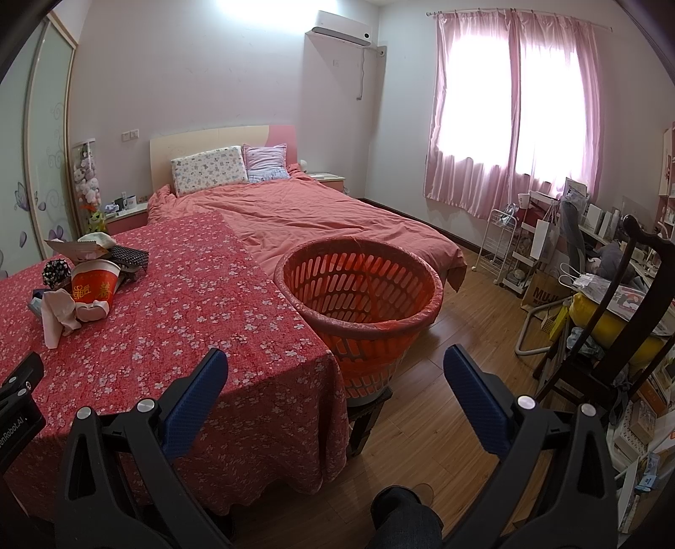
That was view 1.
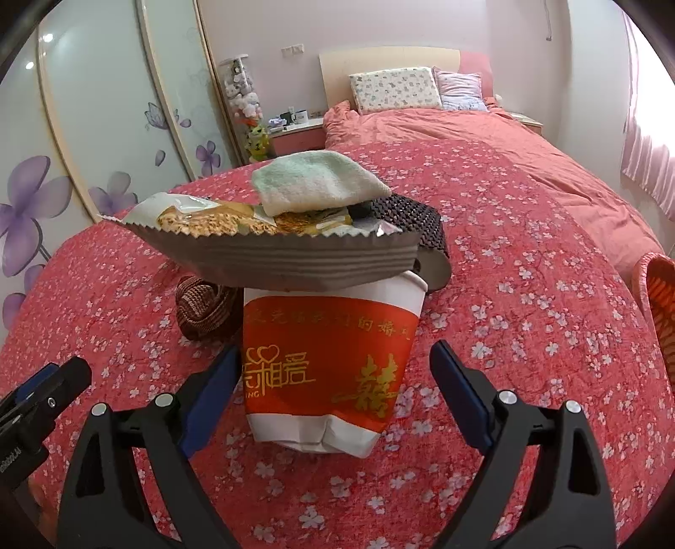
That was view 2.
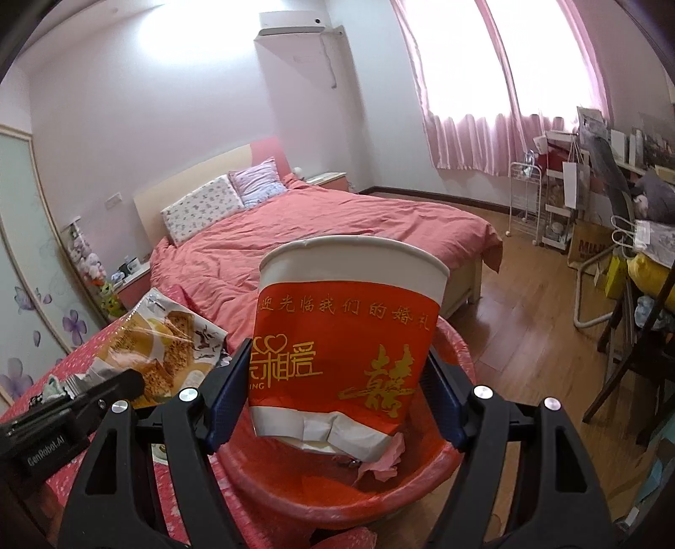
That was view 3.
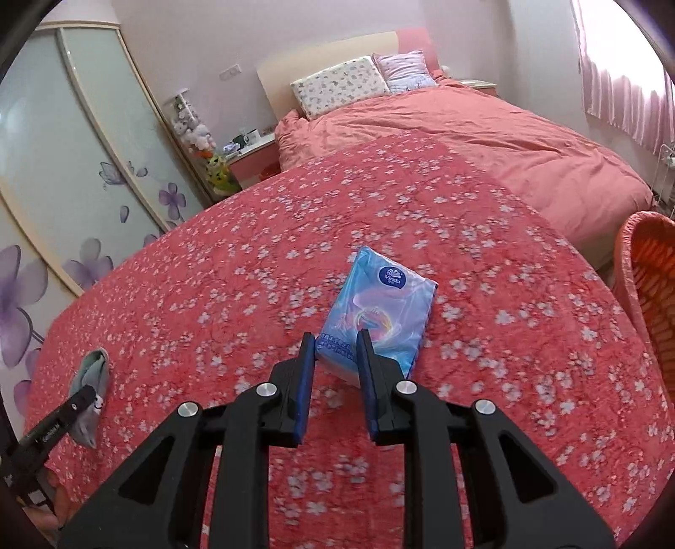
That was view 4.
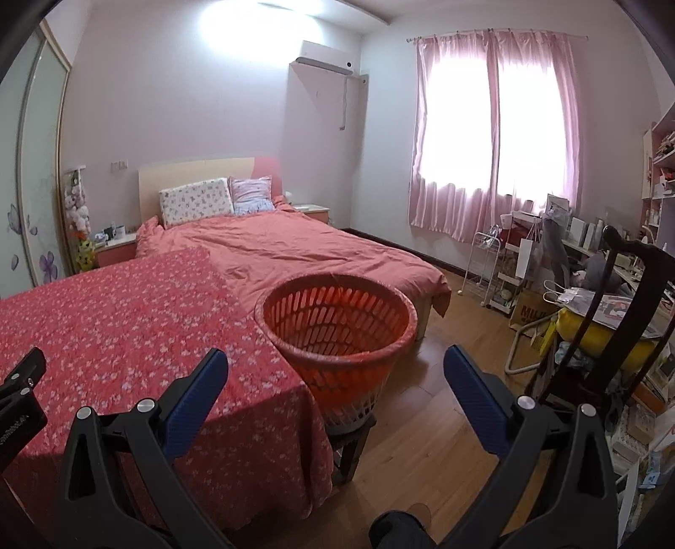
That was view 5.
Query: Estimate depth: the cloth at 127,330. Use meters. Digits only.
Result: 0.296
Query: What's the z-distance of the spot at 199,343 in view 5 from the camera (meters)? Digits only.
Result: 0.301
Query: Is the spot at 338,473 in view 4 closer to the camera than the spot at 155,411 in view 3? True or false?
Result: false
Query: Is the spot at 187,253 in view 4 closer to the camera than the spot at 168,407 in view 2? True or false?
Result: false
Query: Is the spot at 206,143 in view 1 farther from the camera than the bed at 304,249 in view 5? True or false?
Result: true
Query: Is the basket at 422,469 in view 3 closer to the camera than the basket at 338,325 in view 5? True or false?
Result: true
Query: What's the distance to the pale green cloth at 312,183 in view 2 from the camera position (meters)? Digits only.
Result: 0.132
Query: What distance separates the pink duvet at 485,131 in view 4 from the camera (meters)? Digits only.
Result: 0.855
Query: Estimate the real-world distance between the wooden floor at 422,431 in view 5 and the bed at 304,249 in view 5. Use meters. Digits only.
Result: 1.099
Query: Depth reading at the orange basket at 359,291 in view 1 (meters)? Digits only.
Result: 0.565
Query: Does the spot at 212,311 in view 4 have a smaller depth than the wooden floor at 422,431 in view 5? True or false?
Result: true
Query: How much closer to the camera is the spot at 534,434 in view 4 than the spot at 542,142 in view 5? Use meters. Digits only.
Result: 1.322
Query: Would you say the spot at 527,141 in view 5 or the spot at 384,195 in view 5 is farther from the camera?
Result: spot at 384,195 in view 5
